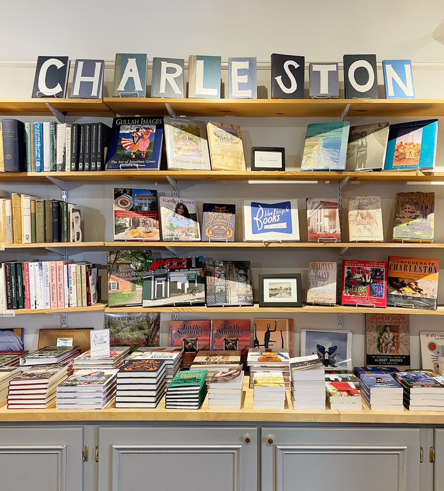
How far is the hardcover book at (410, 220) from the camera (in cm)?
220.3
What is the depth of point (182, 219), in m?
2.234
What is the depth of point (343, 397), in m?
1.888
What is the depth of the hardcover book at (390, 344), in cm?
234.8
